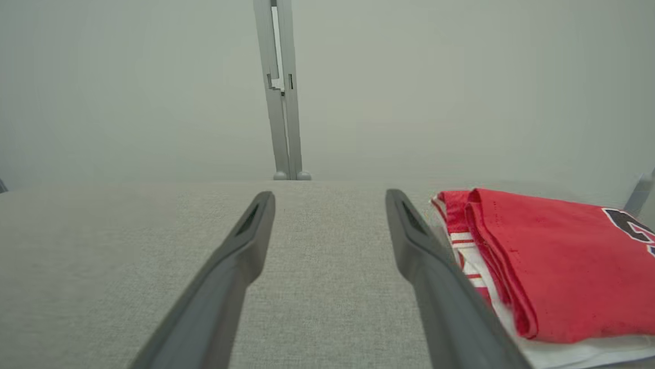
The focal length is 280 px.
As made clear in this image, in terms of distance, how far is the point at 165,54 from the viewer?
2.107ft

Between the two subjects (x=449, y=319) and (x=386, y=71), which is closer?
(x=449, y=319)

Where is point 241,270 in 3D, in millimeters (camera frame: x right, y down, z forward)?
(-24, 24, 77)

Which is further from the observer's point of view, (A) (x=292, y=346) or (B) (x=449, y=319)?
(A) (x=292, y=346)

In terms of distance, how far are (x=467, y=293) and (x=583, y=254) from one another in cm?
23.3

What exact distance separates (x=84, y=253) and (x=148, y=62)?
53.8 cm

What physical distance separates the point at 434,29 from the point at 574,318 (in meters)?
0.595

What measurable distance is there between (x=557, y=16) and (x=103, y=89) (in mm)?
1093

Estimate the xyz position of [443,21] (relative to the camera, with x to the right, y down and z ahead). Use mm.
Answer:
(252, -353, 591)

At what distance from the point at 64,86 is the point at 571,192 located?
1.159 metres

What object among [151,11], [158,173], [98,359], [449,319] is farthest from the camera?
[158,173]

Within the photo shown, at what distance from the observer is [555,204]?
269mm

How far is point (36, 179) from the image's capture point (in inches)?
32.78

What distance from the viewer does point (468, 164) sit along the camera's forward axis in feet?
2.440

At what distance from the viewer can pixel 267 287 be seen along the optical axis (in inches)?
10.40

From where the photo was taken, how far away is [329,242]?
318mm

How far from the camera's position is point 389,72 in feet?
2.115

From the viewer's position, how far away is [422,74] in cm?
64.5

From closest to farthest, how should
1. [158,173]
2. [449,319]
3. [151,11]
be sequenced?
1. [449,319]
2. [151,11]
3. [158,173]

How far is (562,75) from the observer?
2.077 ft

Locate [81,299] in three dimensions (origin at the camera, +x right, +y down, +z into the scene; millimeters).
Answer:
(-235, 110, 253)

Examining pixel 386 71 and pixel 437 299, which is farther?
pixel 386 71

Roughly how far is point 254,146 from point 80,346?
0.583 meters
